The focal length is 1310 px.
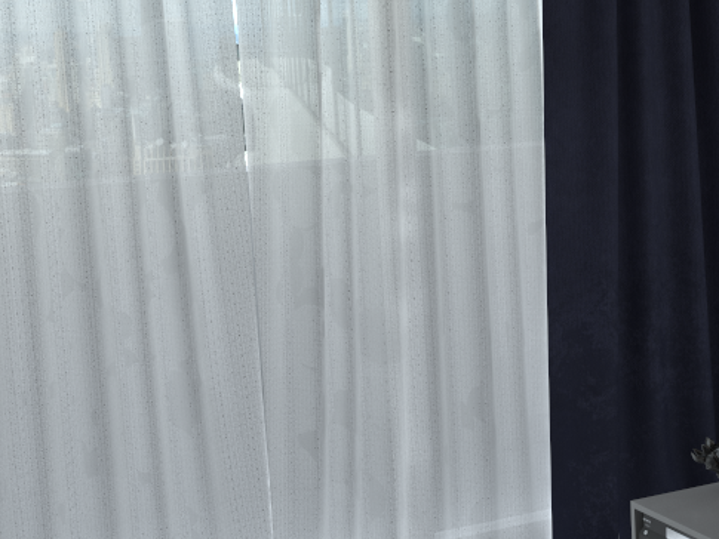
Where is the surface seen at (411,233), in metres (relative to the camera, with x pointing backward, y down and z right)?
(-3.71, -0.10, 0.15)

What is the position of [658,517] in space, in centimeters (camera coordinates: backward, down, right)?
(-305, 57, 69)

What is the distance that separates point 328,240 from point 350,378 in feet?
1.27

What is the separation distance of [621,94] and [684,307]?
2.26ft

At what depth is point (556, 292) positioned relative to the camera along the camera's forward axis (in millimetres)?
3886

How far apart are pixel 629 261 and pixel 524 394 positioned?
53cm

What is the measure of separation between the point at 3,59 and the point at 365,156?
39.9 inches

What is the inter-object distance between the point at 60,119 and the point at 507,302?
4.61 ft

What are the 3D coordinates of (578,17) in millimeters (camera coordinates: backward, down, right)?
(-3823, -741, 643)

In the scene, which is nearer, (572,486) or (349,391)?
(349,391)

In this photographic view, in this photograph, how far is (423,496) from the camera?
3804 mm

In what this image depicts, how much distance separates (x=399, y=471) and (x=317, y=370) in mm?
405

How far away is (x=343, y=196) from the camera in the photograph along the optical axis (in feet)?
11.8

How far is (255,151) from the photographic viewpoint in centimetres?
347

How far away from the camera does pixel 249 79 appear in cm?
345

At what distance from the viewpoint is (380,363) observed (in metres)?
3.70

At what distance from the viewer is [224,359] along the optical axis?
352 cm

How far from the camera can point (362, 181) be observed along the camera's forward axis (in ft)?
12.0

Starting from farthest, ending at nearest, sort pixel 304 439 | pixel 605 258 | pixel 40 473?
pixel 605 258
pixel 304 439
pixel 40 473

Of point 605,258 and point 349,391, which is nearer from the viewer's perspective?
point 349,391

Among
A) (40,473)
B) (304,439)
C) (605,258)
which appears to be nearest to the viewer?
(40,473)

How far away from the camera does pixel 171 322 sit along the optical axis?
11.3ft

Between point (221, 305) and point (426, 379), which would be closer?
point (221, 305)
